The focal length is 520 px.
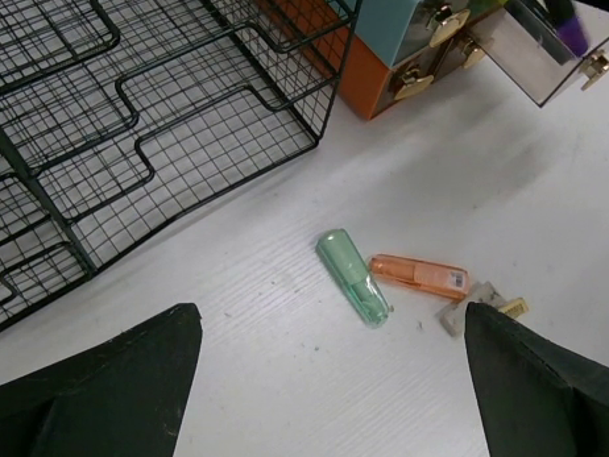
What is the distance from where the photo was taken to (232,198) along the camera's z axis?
0.440 metres

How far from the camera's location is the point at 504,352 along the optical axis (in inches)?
4.15

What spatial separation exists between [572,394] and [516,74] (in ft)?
1.402

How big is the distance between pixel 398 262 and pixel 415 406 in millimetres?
115

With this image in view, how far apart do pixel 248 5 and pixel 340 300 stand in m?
0.306

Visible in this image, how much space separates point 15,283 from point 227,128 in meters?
0.206

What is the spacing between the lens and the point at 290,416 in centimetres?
37.5

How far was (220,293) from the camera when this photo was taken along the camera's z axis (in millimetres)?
407

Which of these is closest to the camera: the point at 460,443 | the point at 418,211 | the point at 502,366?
the point at 502,366

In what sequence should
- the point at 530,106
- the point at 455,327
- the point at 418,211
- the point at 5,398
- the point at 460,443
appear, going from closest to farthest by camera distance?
the point at 5,398 → the point at 460,443 → the point at 455,327 → the point at 418,211 → the point at 530,106

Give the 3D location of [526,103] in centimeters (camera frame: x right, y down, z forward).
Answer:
(22.9, -13.0, 52.1)

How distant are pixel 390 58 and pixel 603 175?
0.263m

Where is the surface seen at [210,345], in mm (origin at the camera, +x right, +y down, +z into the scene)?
(-70, 88, 390)

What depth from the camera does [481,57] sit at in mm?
491

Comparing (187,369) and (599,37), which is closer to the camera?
(187,369)

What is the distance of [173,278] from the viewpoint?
407 mm

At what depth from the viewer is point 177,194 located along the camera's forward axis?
0.434 metres

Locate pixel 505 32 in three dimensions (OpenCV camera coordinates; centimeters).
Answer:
(17.4, -17.0, 44.0)

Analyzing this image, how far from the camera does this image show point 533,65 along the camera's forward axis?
0.427 meters

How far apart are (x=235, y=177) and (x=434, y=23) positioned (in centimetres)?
20.0

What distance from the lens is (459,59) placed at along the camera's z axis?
1.647 feet

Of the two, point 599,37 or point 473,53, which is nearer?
point 599,37

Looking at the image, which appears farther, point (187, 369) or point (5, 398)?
point (187, 369)
